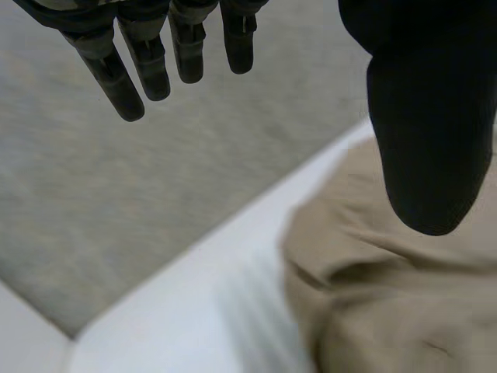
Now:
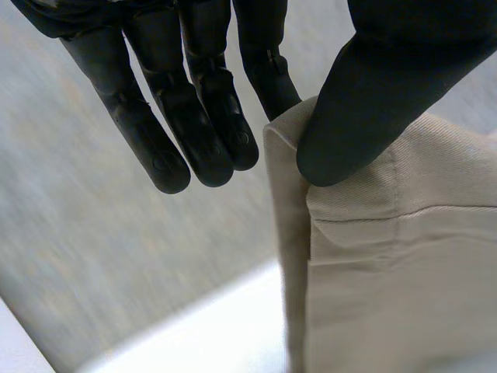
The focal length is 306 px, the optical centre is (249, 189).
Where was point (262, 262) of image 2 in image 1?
[232, 209]
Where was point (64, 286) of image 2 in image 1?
[52, 257]
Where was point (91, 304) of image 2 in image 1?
[81, 269]
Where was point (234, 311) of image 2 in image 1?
[213, 254]
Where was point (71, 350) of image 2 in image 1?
[70, 311]
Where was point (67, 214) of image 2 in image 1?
[40, 190]
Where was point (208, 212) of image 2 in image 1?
[176, 171]
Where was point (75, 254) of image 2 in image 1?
[56, 227]
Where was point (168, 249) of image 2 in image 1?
[144, 210]
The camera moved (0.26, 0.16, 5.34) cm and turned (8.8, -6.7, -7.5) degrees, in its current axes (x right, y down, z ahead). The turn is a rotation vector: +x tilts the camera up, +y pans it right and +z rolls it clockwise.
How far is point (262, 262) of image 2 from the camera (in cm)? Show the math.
Match in image 1: (232, 209)
Lens distortion: small
Corrected for the turn = (232, 209) rotated by (-8.8, 6.7, 7.5) degrees = (262, 257)
Shift in y = 257 - 262 = -5 px, too small to triangulate
Estimated depth ≈ 61.3 cm
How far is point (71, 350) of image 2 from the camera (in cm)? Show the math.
Match in image 1: (70, 311)
Lens distortion: small
Corrected for the turn = (70, 311) rotated by (-8.8, 6.7, 7.5) degrees = (88, 336)
Shift in x = 88 - 71 = 17 px
Pixels from centre = 88 - 249 = -161 px
Depth = (focal length * move right - pixels from centre * move ahead) / shift = (306 * 0.26 - (-161) * 5.34) / 17 = (79.56 - (-859.74)) / 17 = 939.3 / 17 = 55.3 cm
